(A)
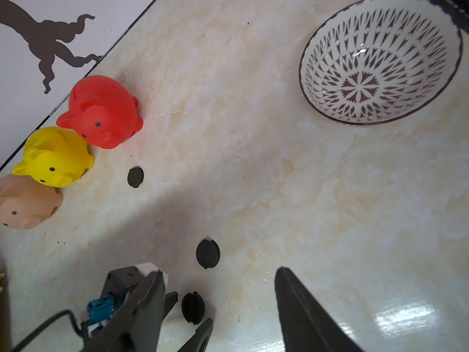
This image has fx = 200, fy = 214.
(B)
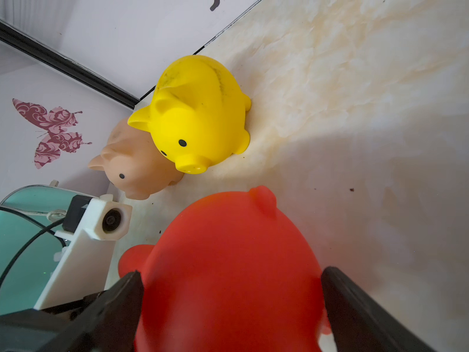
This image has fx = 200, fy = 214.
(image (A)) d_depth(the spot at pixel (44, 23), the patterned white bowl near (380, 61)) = 7.1 inches
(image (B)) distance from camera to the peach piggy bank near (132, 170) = 10.1 inches
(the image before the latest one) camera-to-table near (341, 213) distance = 9.2 inches
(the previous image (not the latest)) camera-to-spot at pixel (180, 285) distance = 11.5 inches
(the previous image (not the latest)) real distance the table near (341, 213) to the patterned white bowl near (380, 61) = 6.1 inches
